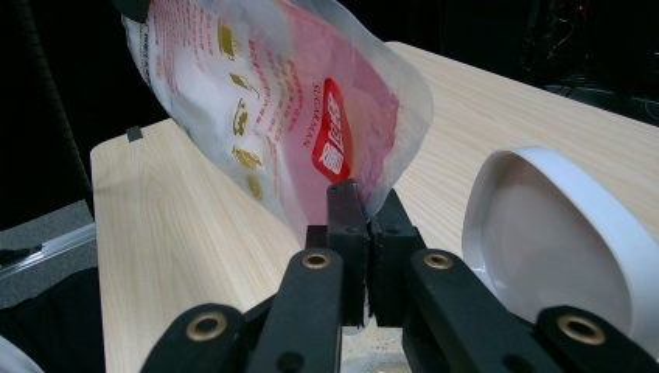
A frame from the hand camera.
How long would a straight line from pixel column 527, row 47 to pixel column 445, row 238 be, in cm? 154.8 cm
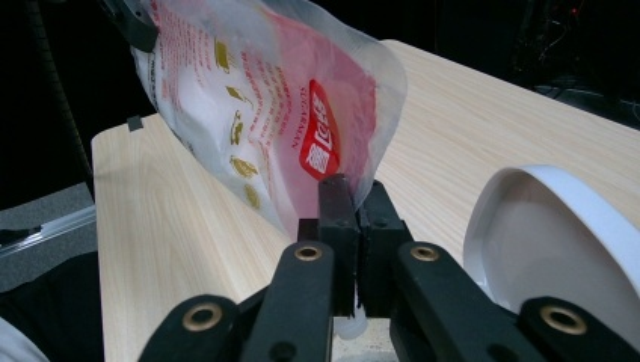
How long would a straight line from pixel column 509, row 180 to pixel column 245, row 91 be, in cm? 12.4 cm
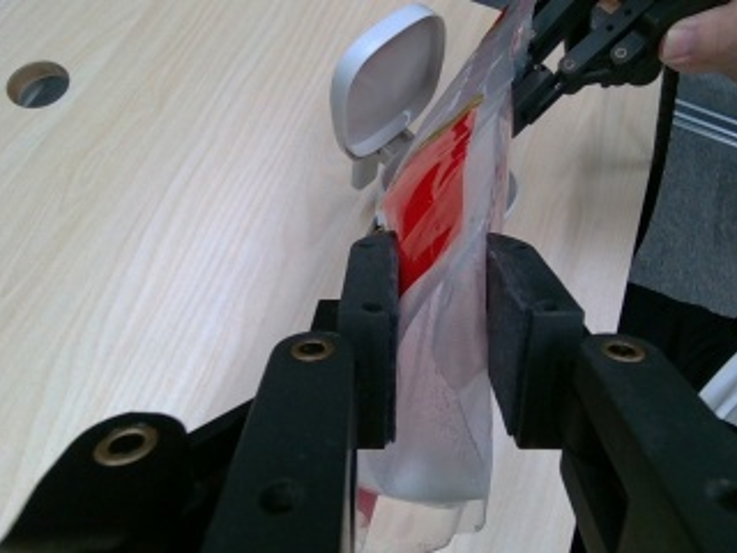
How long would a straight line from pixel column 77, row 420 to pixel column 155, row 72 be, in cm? 29.2 cm
